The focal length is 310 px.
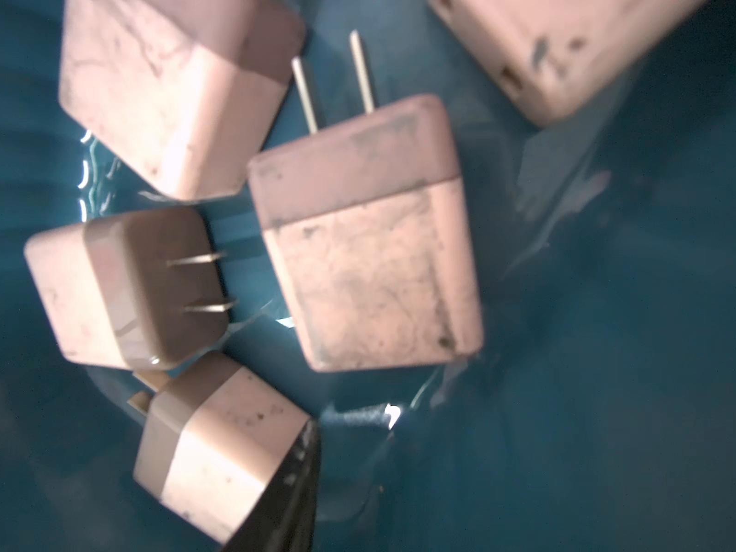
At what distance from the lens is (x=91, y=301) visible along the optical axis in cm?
10.3

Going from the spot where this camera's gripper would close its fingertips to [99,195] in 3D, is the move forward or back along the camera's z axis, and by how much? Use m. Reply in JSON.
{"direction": "forward", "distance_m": 0.022}

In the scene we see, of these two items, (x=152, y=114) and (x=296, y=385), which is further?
(x=296, y=385)

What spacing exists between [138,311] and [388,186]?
0.088 meters

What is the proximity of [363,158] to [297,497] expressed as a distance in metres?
0.069

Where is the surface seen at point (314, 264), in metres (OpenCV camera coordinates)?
(-0.012, -0.003, 0.070)

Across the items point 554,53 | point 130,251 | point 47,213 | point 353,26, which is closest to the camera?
point 554,53

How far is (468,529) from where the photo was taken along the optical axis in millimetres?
66

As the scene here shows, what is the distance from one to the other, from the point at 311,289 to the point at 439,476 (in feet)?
0.265

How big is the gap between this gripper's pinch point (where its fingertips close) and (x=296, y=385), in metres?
0.047

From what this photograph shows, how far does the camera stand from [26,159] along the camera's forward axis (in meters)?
0.109

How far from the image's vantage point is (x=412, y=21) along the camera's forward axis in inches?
2.59

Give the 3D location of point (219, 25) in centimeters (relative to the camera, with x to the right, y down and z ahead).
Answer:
(-3.0, -4.8, 6.4)

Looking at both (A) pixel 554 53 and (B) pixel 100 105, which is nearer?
(A) pixel 554 53

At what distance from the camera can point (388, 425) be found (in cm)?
12.0

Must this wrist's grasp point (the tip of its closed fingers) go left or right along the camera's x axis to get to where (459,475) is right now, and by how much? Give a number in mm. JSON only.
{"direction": "right", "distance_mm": 17}

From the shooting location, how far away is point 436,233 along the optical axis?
0.201 ft

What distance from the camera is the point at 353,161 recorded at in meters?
0.062

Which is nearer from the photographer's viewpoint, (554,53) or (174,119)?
(554,53)

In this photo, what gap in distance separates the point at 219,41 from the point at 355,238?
0.158 feet

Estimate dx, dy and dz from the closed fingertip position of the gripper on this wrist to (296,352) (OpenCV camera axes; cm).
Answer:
(-3.2, -2.2, 2.5)

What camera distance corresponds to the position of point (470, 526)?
0.065 metres

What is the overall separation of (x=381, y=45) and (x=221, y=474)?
13.5 centimetres

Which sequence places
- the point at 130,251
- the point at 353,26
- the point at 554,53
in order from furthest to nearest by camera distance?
the point at 130,251, the point at 353,26, the point at 554,53

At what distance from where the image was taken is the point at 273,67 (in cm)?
7.4

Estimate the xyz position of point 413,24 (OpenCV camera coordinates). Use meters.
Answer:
(0.010, -0.051, 0.066)
